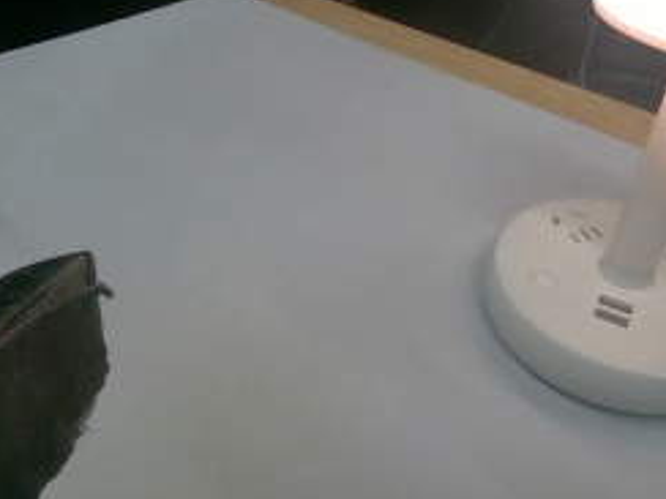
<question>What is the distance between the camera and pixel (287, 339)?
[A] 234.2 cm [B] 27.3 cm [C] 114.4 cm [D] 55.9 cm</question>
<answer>[B] 27.3 cm</answer>
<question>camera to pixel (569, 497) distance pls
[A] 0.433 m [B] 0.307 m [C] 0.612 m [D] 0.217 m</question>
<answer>[D] 0.217 m</answer>
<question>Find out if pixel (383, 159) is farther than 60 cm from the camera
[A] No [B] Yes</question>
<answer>[A] No</answer>
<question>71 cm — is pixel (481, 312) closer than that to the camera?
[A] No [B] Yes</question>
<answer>[B] Yes</answer>
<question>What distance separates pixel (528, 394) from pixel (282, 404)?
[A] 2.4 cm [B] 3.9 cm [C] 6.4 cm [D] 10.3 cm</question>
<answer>[D] 10.3 cm</answer>
